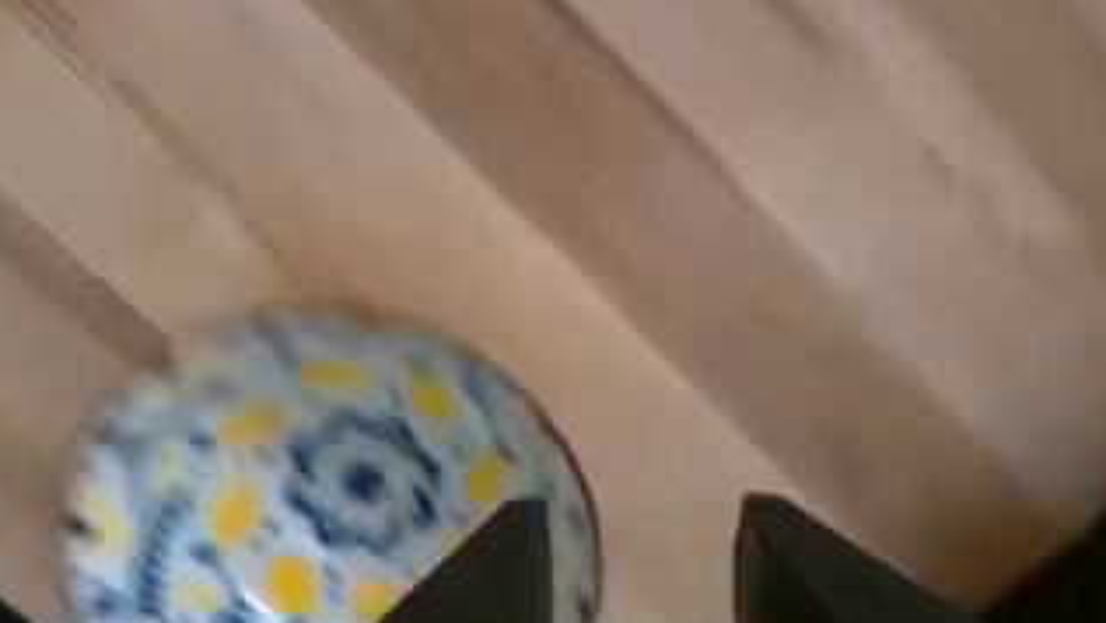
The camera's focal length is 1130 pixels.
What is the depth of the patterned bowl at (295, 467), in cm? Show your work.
Physical size ~ 12.7 cm
Edge pixels: (68, 560), (575, 472)
Apparent size = sqrt((575 - 68)**2 + (560 - 472)**2) = 515 px
Distance = focal length * physical size / apparent size = 1130 * 12.7 / 515 = 27.9 cm
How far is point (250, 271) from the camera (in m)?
0.29
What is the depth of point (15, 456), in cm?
30.4
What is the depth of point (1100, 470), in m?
0.30
